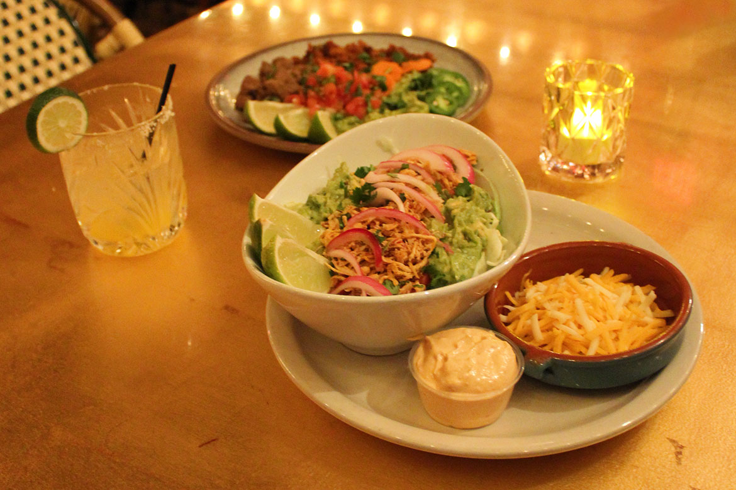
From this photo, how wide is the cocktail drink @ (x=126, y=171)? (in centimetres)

7.9

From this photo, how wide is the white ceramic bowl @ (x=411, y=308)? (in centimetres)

14.7

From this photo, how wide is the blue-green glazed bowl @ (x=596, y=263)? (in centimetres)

11.5

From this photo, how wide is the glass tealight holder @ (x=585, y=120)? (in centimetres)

6.1

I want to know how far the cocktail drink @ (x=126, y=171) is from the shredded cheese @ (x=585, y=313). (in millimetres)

316

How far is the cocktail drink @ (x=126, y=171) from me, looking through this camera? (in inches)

27.7

